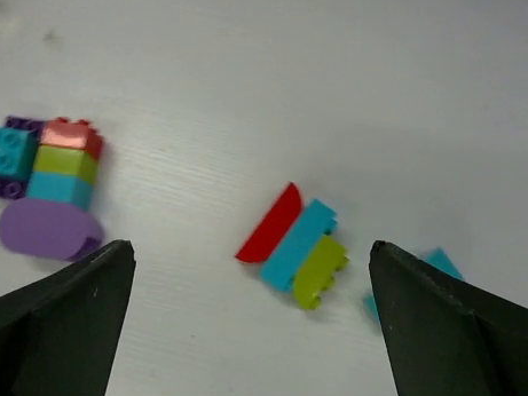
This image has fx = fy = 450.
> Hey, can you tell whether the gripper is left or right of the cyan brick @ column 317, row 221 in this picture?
left
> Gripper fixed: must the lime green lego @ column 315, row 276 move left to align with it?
yes
